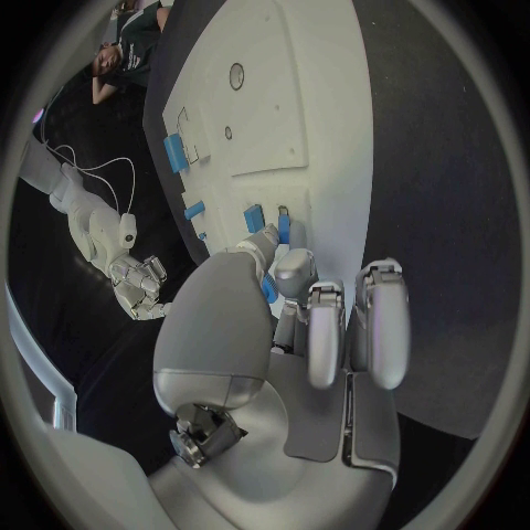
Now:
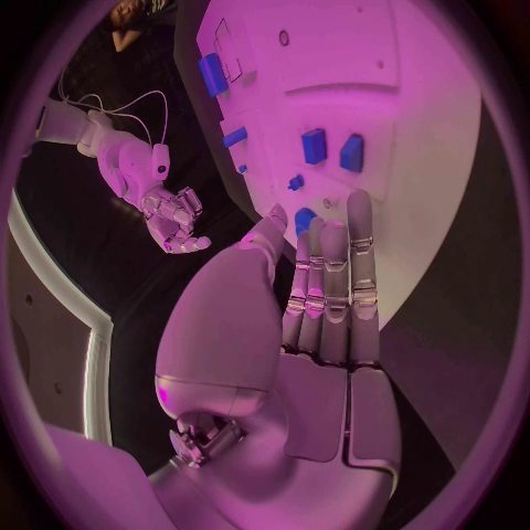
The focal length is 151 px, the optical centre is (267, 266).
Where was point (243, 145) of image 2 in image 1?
[202, 216]
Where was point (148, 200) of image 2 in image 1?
[116, 267]
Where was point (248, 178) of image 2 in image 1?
[208, 243]
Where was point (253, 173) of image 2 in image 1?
[211, 240]
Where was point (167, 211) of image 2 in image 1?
[134, 279]
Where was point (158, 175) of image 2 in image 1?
[125, 243]
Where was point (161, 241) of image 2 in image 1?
[128, 307]
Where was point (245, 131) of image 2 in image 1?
[203, 205]
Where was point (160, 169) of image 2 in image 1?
[127, 238]
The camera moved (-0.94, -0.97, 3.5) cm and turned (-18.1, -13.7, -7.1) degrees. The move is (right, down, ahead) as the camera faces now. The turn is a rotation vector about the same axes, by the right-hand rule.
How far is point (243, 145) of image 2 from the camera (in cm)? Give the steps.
Same point in image 1: (202, 216)
Lens distortion: too large to triangulate
Estimated depth ≈ 24.9 cm
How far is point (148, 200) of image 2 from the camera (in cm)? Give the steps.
Same point in image 1: (116, 267)
Lens distortion: too large to triangulate
Estimated depth ≈ 21.4 cm
